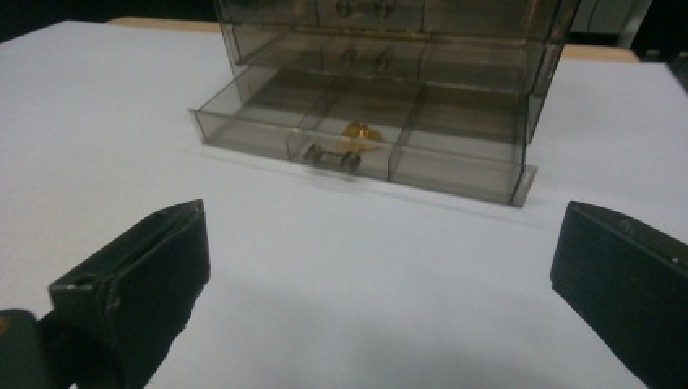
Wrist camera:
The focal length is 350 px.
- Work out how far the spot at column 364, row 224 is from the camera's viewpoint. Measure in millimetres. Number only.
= 204
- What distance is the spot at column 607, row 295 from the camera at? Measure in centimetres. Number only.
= 7.3
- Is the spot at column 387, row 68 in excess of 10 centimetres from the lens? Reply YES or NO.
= YES
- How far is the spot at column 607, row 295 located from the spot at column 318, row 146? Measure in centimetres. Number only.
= 18.0
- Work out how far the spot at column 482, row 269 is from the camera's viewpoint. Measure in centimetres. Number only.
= 17.7
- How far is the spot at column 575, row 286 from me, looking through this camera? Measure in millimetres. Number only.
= 80
